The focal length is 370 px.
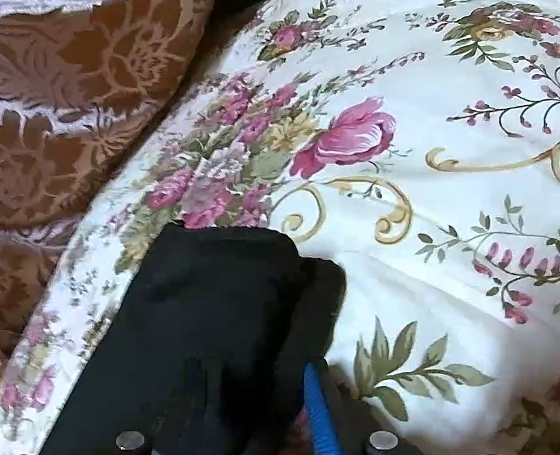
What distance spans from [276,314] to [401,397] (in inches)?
2.32

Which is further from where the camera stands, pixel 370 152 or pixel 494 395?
pixel 370 152

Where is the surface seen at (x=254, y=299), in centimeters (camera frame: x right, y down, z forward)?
(-1.0, 2.9, 15.0)

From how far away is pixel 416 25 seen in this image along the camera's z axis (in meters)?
0.22

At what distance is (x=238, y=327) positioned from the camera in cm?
14.8

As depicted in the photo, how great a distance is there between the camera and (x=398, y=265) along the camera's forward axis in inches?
5.25

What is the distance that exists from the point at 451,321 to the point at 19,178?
0.55m

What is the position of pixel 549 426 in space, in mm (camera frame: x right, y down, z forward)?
(82, 55, 78)

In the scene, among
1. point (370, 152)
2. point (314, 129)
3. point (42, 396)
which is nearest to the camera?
point (370, 152)

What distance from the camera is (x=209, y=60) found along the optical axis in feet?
1.59

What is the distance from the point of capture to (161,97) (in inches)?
19.16

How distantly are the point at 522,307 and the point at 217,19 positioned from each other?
55.0cm

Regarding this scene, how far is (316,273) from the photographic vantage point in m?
0.15

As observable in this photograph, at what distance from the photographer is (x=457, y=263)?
12.0 cm

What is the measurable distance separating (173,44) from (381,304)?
1.438 ft

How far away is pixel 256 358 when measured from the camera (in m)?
0.14

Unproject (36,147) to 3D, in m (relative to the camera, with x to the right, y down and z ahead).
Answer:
(-0.324, -0.117, 0.418)

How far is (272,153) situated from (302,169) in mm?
49

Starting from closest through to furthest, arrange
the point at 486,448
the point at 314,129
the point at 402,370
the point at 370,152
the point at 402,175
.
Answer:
the point at 486,448 → the point at 402,370 → the point at 402,175 → the point at 370,152 → the point at 314,129

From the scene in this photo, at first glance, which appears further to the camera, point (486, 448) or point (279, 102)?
point (279, 102)

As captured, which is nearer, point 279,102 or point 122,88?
point 279,102

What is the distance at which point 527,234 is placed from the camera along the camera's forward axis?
0.364 ft

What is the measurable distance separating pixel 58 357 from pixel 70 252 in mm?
196
